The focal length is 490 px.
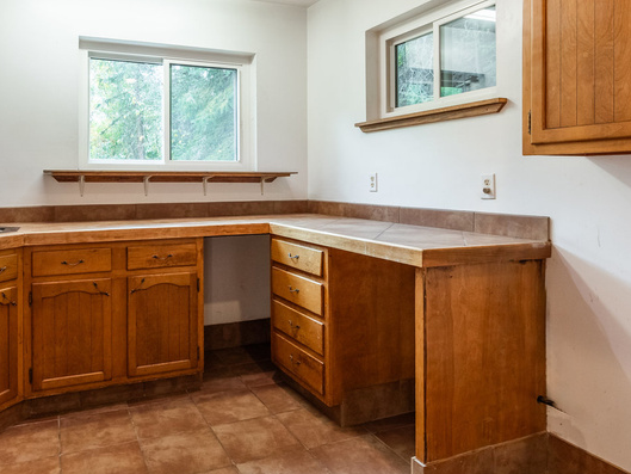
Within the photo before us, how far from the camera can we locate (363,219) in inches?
120

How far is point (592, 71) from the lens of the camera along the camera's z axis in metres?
1.62

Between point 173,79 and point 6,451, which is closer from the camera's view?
point 6,451

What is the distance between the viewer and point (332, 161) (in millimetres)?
3350

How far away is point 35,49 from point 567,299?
2948 millimetres

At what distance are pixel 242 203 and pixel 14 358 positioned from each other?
1.70 metres

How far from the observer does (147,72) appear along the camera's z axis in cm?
301

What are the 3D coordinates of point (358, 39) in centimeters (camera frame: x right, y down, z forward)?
(24, -124, 301)

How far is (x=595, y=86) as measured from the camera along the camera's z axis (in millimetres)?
1616

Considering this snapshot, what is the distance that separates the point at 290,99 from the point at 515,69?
5.67ft

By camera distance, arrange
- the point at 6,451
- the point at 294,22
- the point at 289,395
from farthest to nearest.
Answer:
the point at 294,22
the point at 289,395
the point at 6,451

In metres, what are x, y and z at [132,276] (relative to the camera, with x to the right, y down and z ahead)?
(-0.95, 0.20, 2.41)

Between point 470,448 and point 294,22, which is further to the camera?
point 294,22

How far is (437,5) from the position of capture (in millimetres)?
2576

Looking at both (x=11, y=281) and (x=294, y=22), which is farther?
(x=294, y=22)

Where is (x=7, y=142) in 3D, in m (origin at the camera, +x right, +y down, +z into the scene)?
(-1.82, -0.55, 2.54)

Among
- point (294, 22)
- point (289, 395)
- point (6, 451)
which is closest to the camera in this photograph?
point (6, 451)

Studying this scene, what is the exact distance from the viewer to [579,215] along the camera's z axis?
2009mm

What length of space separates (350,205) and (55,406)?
2.01m

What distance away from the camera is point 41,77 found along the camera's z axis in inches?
102

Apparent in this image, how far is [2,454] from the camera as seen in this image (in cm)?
196

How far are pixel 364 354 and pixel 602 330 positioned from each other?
949 mm

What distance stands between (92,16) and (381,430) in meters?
2.79
